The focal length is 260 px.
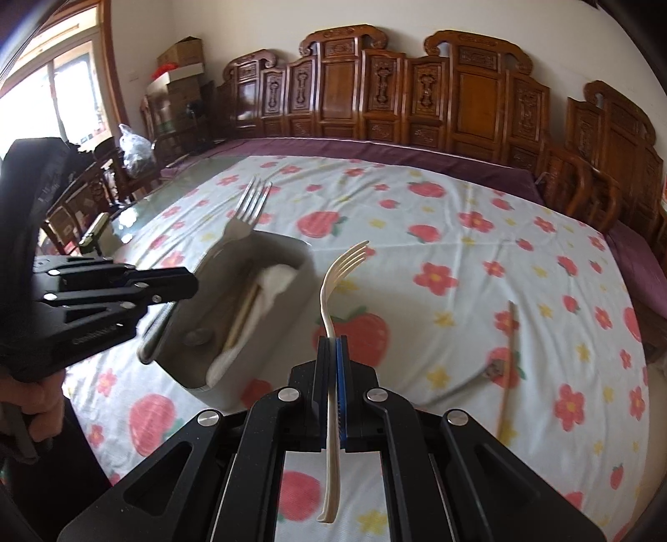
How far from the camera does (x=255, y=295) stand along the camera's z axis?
1.017 feet

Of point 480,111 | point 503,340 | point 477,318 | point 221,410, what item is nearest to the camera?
point 221,410

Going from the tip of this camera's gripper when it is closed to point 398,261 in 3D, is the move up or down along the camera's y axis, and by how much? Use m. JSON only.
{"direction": "up", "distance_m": 0.064}

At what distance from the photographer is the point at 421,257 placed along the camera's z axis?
33.8 centimetres

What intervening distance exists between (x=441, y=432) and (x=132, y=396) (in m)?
0.327

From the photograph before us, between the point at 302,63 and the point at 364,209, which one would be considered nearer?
the point at 364,209

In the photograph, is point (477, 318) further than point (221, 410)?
Yes

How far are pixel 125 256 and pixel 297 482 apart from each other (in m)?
0.547

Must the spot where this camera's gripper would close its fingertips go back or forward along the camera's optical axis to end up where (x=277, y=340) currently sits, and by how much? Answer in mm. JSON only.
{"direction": "forward", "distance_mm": 129}

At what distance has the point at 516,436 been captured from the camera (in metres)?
0.160

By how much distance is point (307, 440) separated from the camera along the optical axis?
0.213 ft

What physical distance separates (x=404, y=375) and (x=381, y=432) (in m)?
0.175

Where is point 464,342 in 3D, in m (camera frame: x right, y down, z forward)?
(0.141, 0.064, 0.242)

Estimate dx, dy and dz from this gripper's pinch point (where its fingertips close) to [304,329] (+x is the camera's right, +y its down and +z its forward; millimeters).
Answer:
(-31, 16, 145)

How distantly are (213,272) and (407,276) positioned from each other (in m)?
0.244

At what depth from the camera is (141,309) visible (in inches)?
4.40

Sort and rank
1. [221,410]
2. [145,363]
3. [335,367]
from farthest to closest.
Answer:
[221,410]
[145,363]
[335,367]

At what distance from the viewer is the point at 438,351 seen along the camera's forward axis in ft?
0.786

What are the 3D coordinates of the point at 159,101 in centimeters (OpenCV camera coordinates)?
(-127.1, -132.8, 120.9)

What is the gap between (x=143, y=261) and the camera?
40.4cm

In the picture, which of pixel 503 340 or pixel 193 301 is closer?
pixel 503 340

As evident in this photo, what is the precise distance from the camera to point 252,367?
0.746 ft

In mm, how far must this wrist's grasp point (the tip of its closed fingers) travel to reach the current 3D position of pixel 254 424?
71

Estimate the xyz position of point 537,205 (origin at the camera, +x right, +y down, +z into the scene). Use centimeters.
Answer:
(47.5, -17.6, 43.2)

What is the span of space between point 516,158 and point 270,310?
1187 mm

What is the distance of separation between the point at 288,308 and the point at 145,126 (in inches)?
85.78

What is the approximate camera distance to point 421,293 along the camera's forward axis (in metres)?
0.294
